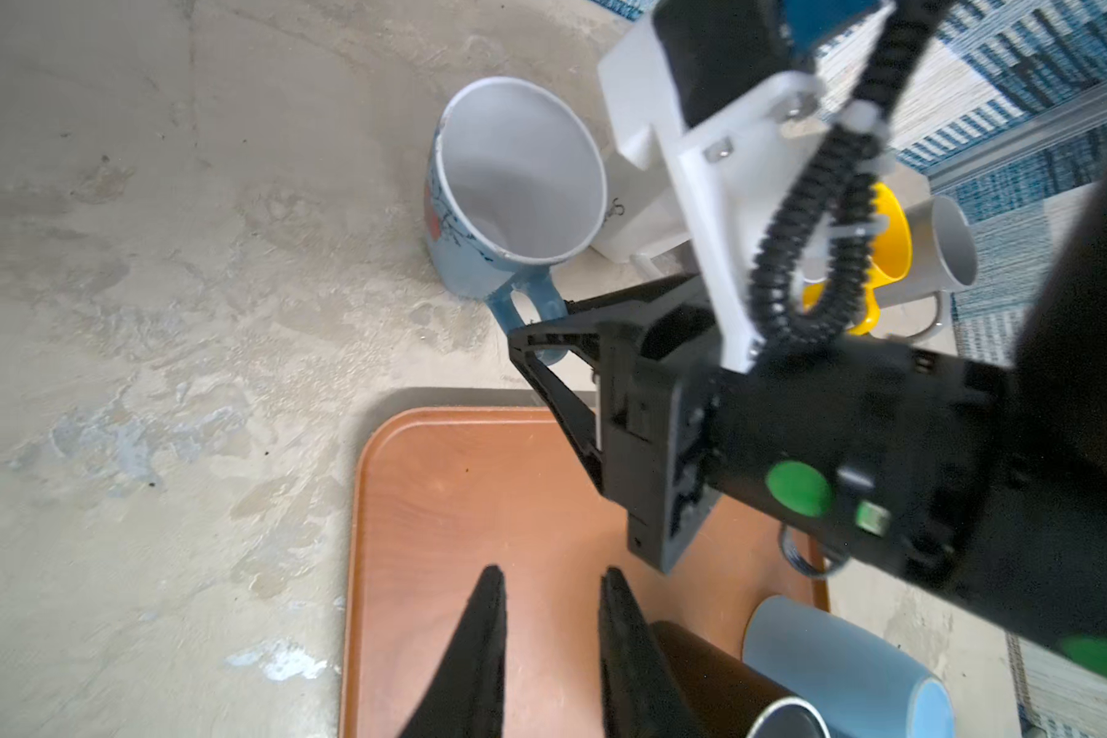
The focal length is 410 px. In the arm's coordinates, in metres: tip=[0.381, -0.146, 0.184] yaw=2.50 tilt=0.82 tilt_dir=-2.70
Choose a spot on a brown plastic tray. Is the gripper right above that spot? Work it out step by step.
Brown plastic tray: pixel (434, 499)
Going straight down, the gripper lands at: (434, 517)
Error right in the picture ≈ -0.001 m
Error up in the picture ≈ 0.009 m
Picture right, in the arm's axes = (cos(yaw), sin(yaw)) = (cos(2.50), sin(2.50)) = (-0.801, 0.598)
Picture up, in the arm's axes = (-sin(yaw), cos(yaw)) = (-0.598, -0.801)
Move = error right × picture right + error up × picture up = -0.001 × (-0.801, 0.598) + 0.009 × (-0.598, -0.801) = (-0.005, -0.008) m
Target = tip + move = (0.381, -0.146) + (-0.005, -0.008) = (0.376, -0.154) m
Distance to move = √((-0.005)² + (-0.008)²) = 0.009 m
Lined up (within 0.02 m)? 0.009 < 0.02, so yes
